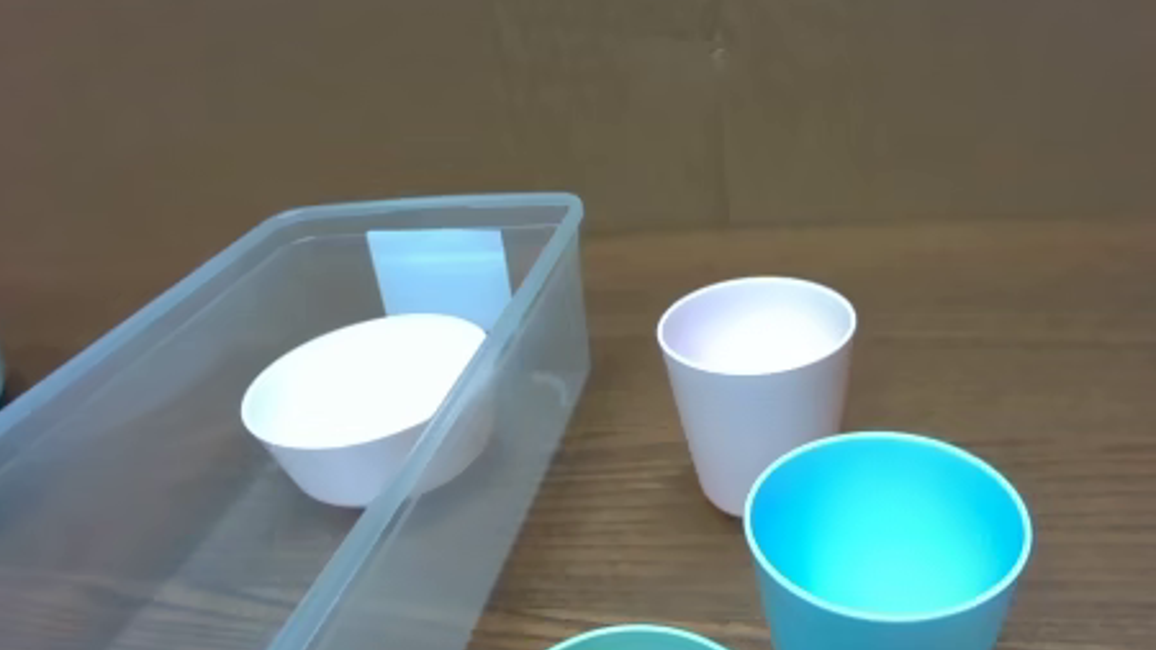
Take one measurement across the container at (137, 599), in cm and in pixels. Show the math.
Physical size ≈ 19.8 cm
Opposite edges: (27, 393), (481, 605)
Size in pixels = sqrt((481 - 27)^2 + (605 - 393)^2) = 501 px
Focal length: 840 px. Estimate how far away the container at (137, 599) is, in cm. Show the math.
Distance = focal length * physical size / size in pixels = 840 * 19.8 / 501 = 33.2 cm
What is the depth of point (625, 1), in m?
0.545
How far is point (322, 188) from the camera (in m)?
0.670
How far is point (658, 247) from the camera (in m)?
0.607
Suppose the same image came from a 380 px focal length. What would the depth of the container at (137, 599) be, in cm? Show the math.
Distance = focal length * physical size / size in pixels = 380 * 19.8 / 501 = 15.0 cm
